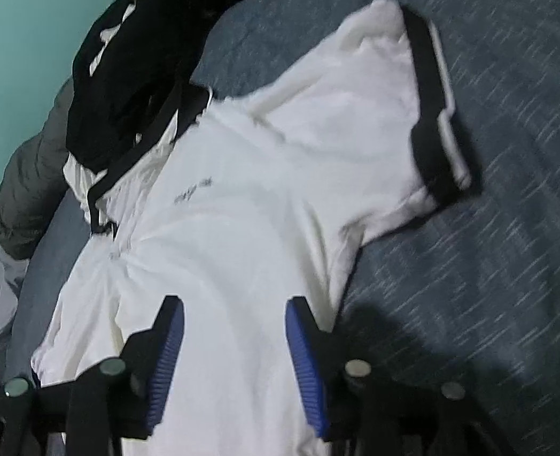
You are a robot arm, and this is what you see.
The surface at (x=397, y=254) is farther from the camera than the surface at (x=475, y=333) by 3.6 cm.
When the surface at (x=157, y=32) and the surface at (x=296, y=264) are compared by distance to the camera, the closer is the surface at (x=296, y=264).
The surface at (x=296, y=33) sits 28.4 cm from the camera.
